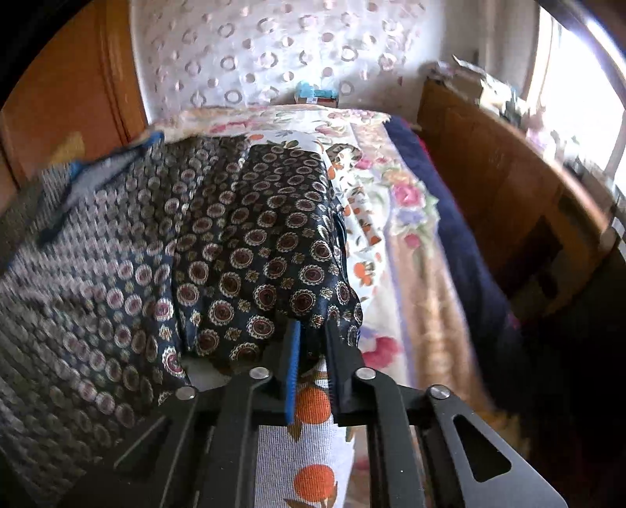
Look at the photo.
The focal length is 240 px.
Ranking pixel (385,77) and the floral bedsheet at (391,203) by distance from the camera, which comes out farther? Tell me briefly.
Looks like pixel (385,77).
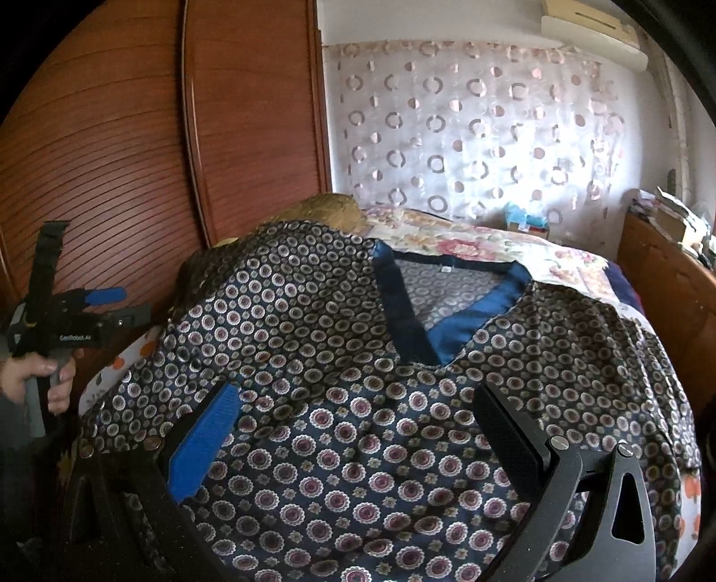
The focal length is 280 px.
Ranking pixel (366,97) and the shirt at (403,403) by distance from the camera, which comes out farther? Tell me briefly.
Looks like pixel (366,97).
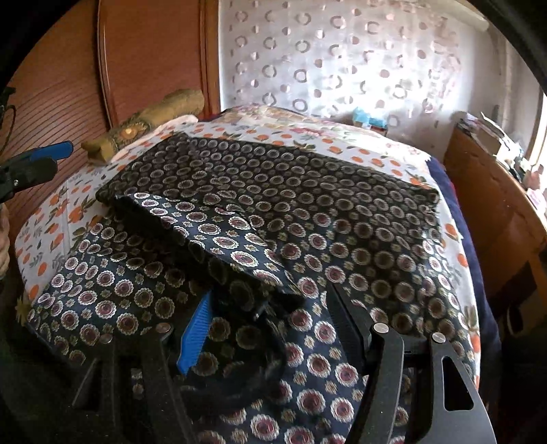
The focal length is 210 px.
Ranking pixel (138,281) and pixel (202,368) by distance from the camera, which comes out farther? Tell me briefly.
Looks like pixel (138,281).
